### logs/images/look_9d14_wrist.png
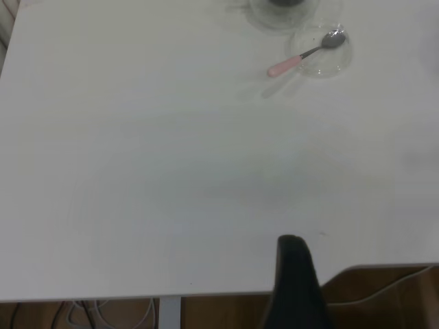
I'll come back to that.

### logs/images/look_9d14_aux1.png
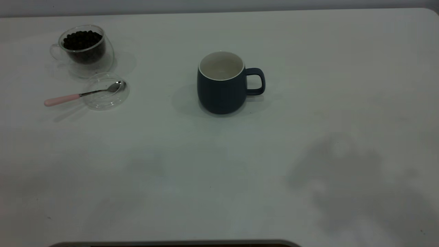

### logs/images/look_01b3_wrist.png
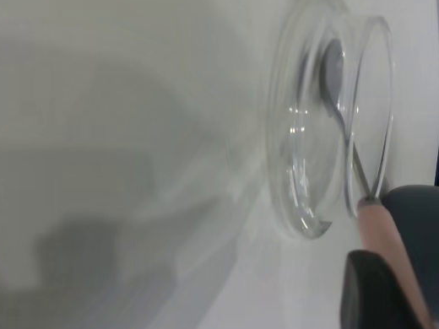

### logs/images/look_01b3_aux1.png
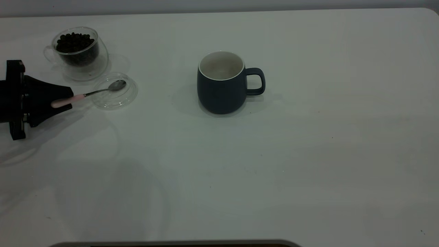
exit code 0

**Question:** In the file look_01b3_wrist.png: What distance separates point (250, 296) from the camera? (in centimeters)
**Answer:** 16.6

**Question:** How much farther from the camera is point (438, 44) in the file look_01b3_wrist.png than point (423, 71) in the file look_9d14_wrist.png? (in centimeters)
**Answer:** 10.5

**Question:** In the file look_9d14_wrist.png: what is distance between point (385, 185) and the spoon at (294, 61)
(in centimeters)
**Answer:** 20.0

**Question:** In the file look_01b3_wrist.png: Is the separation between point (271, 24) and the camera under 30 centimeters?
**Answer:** Yes

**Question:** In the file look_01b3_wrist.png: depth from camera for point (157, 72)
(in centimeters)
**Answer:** 10.9

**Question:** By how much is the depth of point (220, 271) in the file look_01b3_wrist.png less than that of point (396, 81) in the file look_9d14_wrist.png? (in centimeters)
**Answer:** 41.0

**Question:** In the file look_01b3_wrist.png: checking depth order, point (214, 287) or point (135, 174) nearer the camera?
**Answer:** point (135, 174)

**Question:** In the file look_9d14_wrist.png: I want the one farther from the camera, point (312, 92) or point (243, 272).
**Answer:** point (312, 92)

